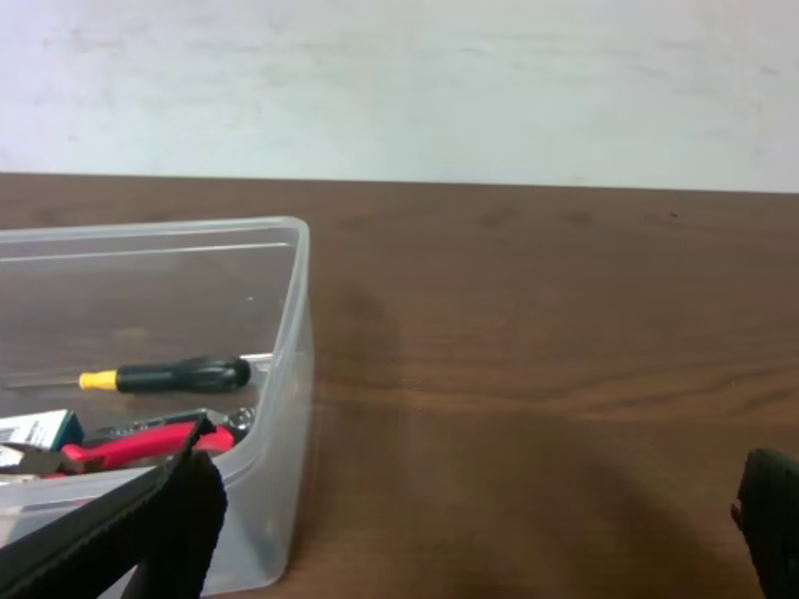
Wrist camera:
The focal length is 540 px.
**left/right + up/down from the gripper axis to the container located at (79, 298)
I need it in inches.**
9.4 inches to the left, then 2.5 inches down.

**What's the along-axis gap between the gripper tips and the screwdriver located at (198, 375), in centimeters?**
20.5 centimeters.

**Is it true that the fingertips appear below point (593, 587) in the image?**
No.

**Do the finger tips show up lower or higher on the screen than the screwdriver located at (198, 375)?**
Lower.

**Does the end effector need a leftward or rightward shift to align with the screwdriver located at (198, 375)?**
Left.

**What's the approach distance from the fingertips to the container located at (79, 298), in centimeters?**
21.8 centimeters.

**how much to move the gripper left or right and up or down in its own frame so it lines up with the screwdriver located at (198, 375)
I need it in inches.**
6.7 inches to the left, then 4.2 inches down.

